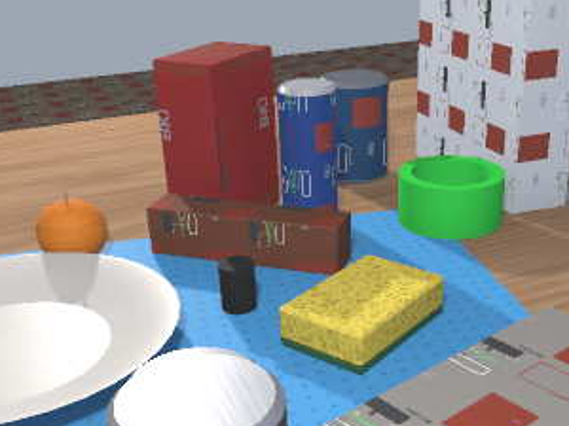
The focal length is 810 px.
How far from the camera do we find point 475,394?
18.87 inches

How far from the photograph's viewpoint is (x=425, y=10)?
0.894 meters

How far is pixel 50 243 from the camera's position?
693mm

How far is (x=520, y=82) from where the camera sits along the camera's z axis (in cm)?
74.0

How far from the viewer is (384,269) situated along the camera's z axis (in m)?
0.611

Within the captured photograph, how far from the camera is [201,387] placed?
0.335 m

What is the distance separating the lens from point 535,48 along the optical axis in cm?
72.7

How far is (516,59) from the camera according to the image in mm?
741

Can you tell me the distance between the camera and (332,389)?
1.704 ft

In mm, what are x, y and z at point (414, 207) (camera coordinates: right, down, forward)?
(120, -5, 742)
